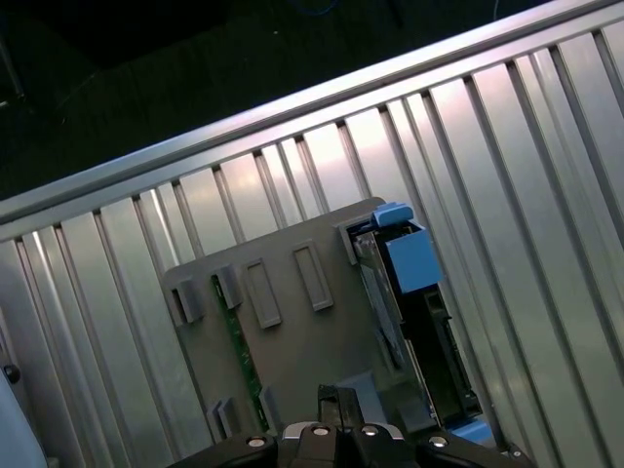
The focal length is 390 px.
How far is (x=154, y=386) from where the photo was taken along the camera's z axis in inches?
13.51

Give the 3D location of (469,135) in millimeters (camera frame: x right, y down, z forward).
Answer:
(138, -91, 338)

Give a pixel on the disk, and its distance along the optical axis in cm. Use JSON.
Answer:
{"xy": [414, 321], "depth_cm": 18.7}

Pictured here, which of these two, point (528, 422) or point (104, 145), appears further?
point (104, 145)

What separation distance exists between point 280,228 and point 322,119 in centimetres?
10.4

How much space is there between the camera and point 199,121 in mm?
1146

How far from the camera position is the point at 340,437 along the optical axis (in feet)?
0.36

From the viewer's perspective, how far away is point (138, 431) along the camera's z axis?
0.34 meters

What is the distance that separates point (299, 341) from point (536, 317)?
0.680 feet

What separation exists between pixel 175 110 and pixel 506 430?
1144 millimetres

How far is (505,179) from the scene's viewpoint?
1.103 ft

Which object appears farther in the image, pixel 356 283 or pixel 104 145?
pixel 104 145

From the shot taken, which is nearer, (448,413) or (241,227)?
(448,413)

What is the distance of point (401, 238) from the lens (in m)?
0.18

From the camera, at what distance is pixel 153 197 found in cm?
34.8

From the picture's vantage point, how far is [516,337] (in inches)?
13.17

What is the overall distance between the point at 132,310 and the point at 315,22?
1.08 meters

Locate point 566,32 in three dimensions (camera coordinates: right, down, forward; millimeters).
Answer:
(223, -181, 335)
